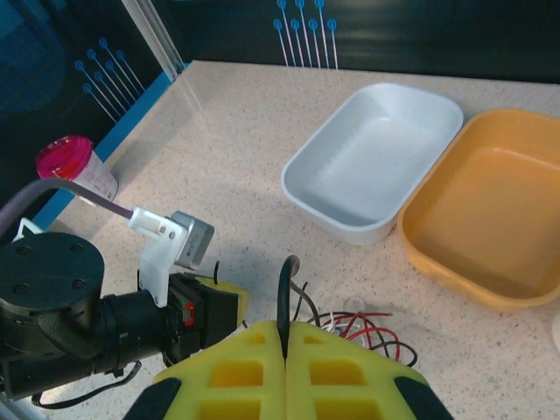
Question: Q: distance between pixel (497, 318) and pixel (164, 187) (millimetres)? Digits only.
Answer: 519

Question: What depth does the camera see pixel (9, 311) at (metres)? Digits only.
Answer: 0.181

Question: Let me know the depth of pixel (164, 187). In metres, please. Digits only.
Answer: 0.599

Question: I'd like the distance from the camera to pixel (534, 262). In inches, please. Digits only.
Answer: 14.8

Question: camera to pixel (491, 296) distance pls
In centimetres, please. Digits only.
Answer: 31.2

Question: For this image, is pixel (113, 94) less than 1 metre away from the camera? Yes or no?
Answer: Yes

